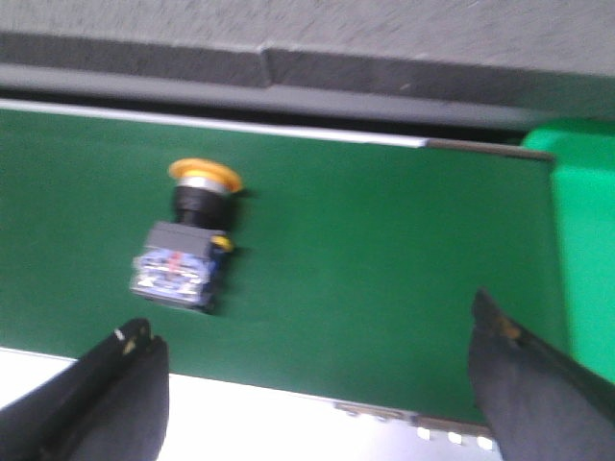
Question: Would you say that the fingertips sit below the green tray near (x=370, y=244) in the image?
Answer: yes

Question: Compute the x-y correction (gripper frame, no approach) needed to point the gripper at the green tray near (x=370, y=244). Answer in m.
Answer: right by 0.03 m; down by 0.03 m

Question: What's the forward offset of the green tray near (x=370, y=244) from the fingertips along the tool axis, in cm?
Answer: 14 cm

